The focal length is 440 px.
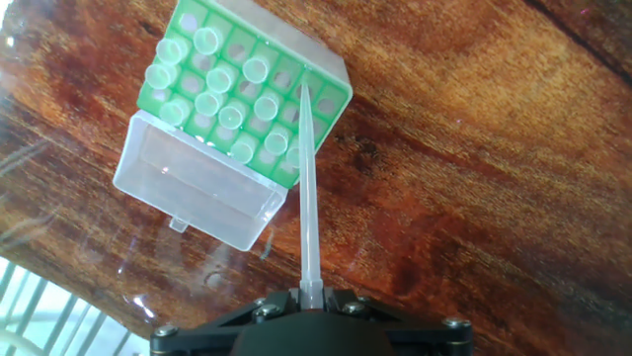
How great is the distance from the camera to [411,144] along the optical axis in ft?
1.459

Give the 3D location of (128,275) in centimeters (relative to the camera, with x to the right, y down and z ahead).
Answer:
(-22.1, 11.8, 52.2)

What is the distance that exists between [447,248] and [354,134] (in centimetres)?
16.8

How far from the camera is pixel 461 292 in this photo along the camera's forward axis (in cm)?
51.4

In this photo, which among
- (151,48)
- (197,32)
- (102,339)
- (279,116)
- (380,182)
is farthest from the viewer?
(102,339)

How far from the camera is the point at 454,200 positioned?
46.7cm

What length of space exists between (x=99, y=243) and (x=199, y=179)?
187 mm

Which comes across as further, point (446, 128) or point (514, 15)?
point (446, 128)

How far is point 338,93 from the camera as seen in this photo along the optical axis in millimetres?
291

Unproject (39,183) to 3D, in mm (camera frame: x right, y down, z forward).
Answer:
(-300, 10, 481)

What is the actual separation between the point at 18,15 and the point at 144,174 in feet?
0.638

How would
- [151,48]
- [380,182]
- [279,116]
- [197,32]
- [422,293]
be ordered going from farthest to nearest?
[422,293] > [380,182] > [151,48] > [279,116] > [197,32]

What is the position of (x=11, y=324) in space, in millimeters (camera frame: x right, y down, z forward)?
(-388, 190, 562)

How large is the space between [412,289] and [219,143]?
314mm

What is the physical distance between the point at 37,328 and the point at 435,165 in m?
0.527

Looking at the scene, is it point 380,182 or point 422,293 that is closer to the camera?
point 380,182

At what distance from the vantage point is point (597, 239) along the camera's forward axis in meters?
0.478

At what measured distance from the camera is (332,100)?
0.294 m

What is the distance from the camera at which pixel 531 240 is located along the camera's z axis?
483 millimetres

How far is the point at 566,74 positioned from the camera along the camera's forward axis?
41.1 centimetres

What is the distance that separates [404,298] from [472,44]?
290 mm

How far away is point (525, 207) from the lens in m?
0.467

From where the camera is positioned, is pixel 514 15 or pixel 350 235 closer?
pixel 514 15
